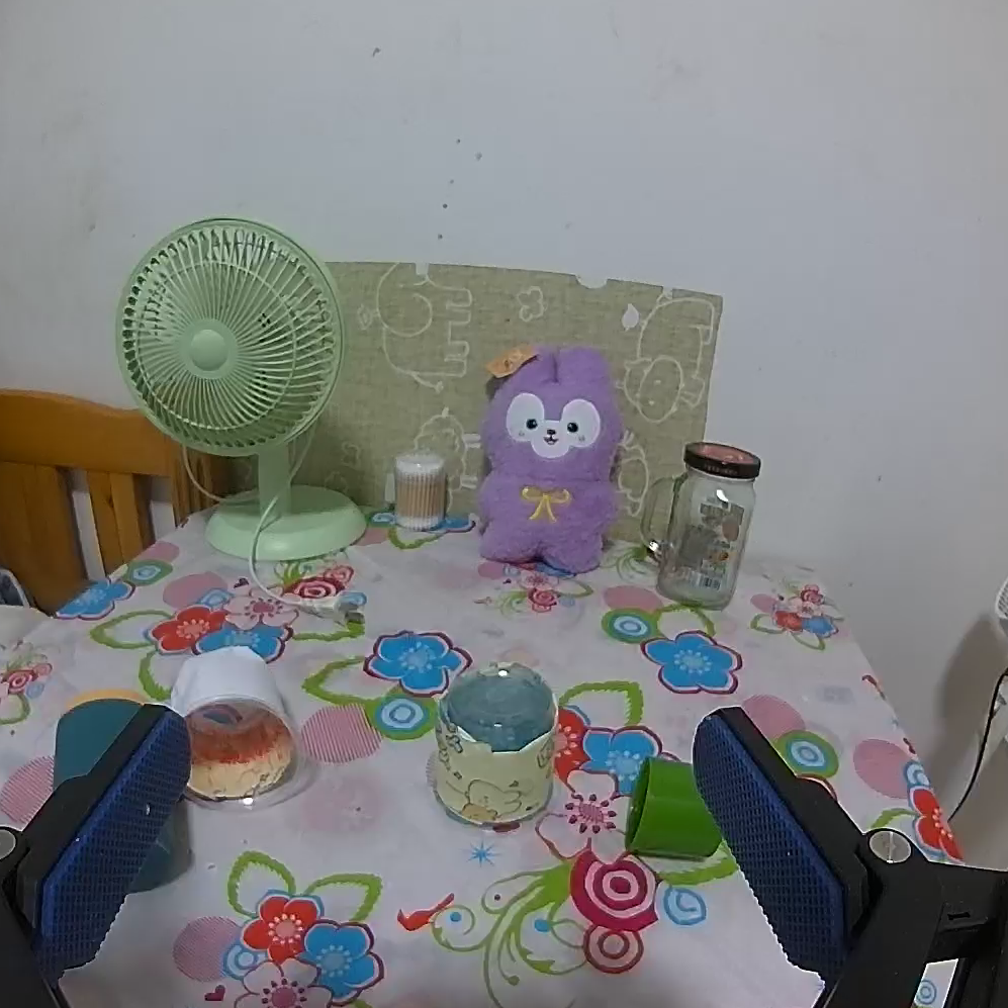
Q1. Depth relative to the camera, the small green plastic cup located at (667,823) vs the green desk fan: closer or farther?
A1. Closer.

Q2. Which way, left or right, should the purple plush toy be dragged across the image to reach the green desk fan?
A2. Left.

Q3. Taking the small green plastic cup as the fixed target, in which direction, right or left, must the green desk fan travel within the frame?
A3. Right.

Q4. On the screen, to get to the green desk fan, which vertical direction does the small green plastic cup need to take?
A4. Up.

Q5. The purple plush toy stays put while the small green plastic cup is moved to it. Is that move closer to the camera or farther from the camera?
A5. Farther.

